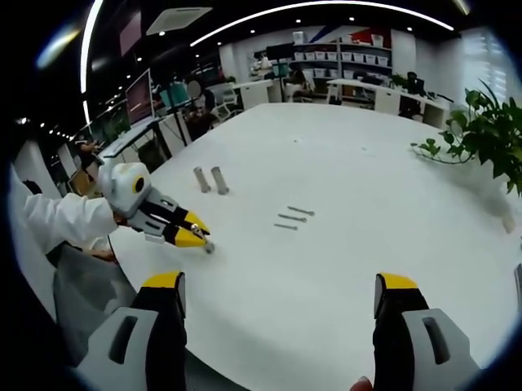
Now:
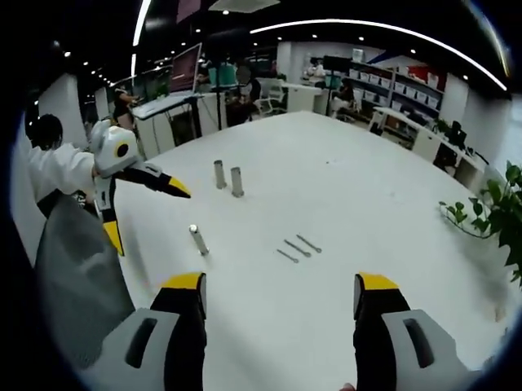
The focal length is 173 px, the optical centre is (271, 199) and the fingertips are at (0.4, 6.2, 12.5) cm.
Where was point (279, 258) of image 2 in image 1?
[279, 230]
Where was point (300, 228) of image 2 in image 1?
[289, 201]
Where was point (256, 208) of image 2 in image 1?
[244, 197]
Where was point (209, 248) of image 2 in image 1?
[214, 245]
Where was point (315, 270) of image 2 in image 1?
[315, 231]
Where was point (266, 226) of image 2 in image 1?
[258, 208]
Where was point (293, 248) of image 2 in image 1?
[288, 218]
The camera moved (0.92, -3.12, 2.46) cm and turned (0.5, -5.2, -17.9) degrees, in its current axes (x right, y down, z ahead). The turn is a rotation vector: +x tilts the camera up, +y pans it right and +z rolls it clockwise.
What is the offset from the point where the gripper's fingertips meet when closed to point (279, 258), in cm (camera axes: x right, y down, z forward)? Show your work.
Same point in image 1: (279, 230)
Lens distortion: too large to triangulate
Estimated depth ~ 26.2 cm
Right of the camera ~ 1.2 cm
Down from the camera ~ 9.4 cm
From the fingertips = (right, down, depth) - fingertips = (1.2, 9.4, 26.2) - (0.4, 6.2, 12.5) = (0.8, 3.2, 13.7) cm
If I closed now, would that point be between the fingertips? no
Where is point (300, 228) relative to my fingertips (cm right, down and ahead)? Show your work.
Same point in image 1: (289, 201)
Lens distortion: small
Without the rotation = (289, 201) rotated by (-0.5, 5.2, 17.9) degrees = (303, 210)
Disparity in y = 210 - 228 = -18 px
Pixels from centre = 210 - 199 = 11 px
Depth = (focal length * move down - pixels from centre * move ahead) / disparity = (173 * (-3.12) - 11 * 2.46) / (-18) = (-539.76 - 27.06) / (-18) = -566.82 / (-18) = 31.5 cm
Right of the camera ~ 5.4 cm
Down from the camera ~ 5.4 cm
From the fingertips = (right, down, depth) - fingertips = (5.4, 5.4, 31.5) - (0.4, 6.2, 12.5) = (5.0, -0.8, 19.0) cm
If I closed now, would that point be between the fingertips? no
